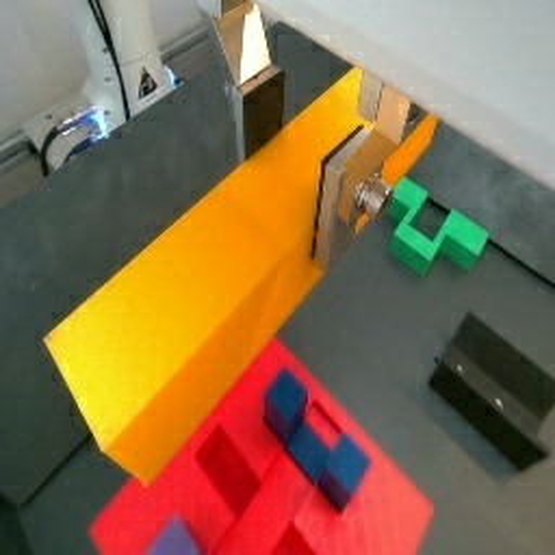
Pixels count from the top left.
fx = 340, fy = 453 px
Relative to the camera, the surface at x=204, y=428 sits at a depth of 14 in.
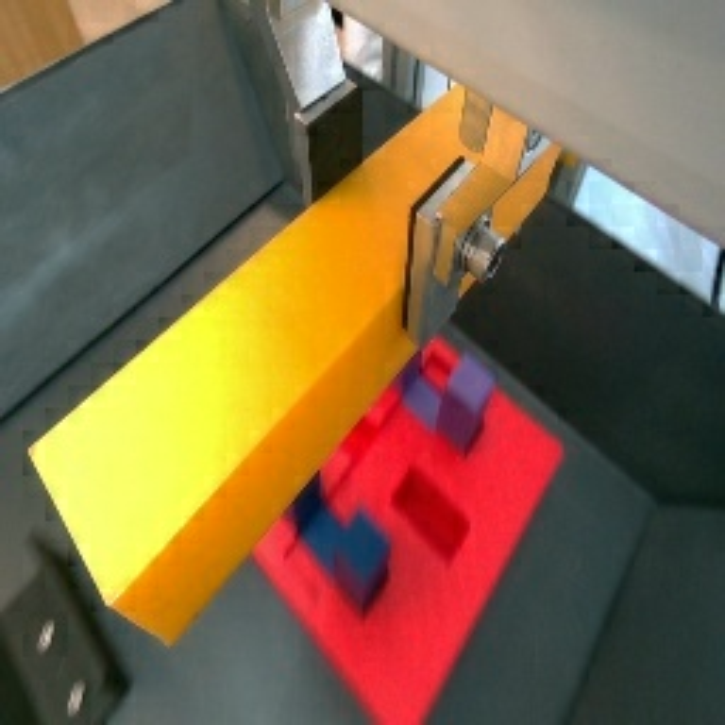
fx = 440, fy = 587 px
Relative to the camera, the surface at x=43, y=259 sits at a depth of 19 in.
